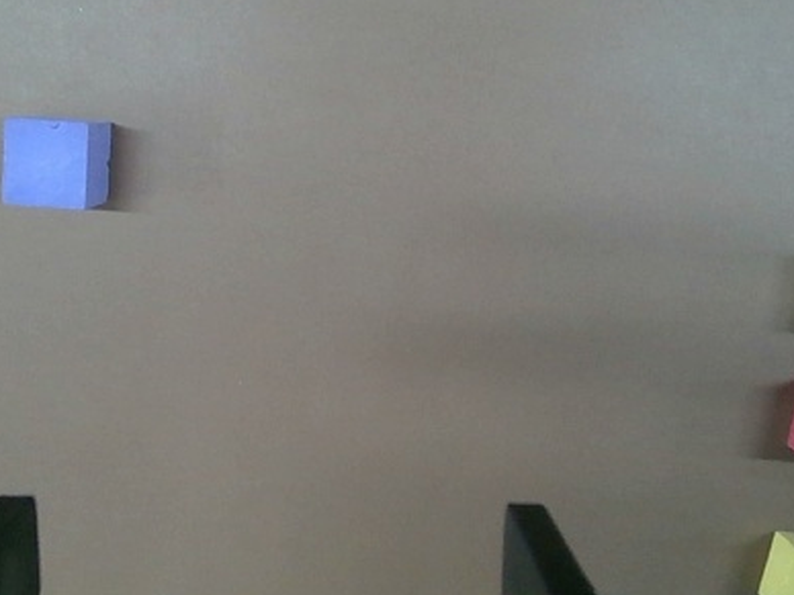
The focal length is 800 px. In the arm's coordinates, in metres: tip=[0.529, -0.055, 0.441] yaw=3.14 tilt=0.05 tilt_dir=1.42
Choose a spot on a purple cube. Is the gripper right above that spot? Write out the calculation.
Purple cube: pixel (54, 160)
Going straight down, the gripper lands at: (313, 245)
Offset right in the image: about -0.173 m
Offset up in the image: about 0.071 m
Image right, in the arm's axes = (cos(yaw), sin(yaw)) = (cos(3.14), sin(3.14)) = (-1.000, 0.002)
Image up, in the arm's axes = (-sin(yaw), cos(yaw)) = (-0.002, -1.000)
Move = offset right * image right + offset up * image up = -0.173 * (-1.000, 0.002) + 0.071 * (-0.002, -1.000) = (0.173, -0.071) m
New position = tip + move = (0.529, -0.055) + (0.173, -0.071) = (0.702, -0.126) m
Length of the move = sqrt(0.173^2 + (-0.071)^2) = 0.187 m
Lined up (within 0.02 m)? 0.187 >= 0.02, so no
